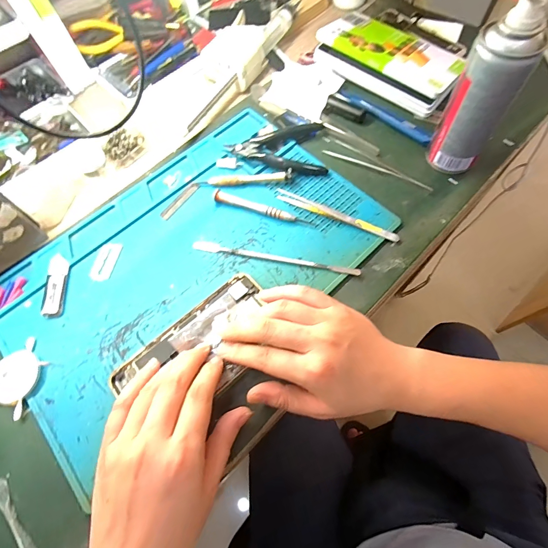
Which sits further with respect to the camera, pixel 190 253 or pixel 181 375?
pixel 190 253

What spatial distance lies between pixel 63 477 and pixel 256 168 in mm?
344

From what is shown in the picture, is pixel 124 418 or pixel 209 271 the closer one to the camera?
pixel 124 418

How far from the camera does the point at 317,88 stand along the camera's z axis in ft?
1.395

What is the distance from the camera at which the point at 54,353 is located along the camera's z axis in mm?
304

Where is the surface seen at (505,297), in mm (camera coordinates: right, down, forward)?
(799, 82, 1125)

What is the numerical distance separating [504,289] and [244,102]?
112.0 centimetres

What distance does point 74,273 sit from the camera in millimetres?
338

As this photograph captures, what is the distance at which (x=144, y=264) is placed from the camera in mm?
341

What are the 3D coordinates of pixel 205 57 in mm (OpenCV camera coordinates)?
(-89, -281, 424)

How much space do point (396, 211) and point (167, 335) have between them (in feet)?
0.886

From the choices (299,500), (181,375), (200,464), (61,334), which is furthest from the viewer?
(299,500)

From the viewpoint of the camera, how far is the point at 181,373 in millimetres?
250

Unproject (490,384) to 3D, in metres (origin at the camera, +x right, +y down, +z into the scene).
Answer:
(0.172, 0.088, 0.259)

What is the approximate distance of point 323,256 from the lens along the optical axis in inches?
13.09

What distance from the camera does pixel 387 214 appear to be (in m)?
0.345

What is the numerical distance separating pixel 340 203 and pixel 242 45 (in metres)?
0.253

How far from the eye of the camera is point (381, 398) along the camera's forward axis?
0.853 ft

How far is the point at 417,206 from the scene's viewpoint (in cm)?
35.4

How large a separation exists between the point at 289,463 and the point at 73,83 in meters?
0.604

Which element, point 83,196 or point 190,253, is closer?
point 190,253

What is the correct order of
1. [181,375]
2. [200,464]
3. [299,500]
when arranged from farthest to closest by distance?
1. [299,500]
2. [181,375]
3. [200,464]

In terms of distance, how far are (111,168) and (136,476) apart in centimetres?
34.2
